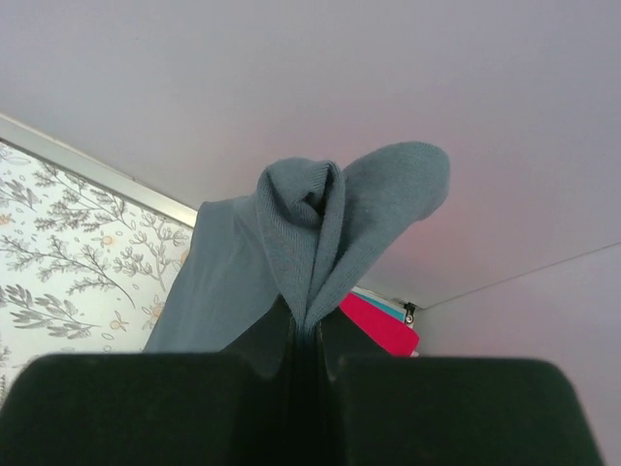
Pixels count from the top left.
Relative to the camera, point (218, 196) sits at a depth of 421 millimeters.
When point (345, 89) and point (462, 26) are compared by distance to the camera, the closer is point (462, 26).
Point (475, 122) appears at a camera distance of 245 millimeters.
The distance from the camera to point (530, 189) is 278 millimeters.
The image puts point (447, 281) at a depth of 428 millimeters.
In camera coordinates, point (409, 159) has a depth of 123 millimeters.
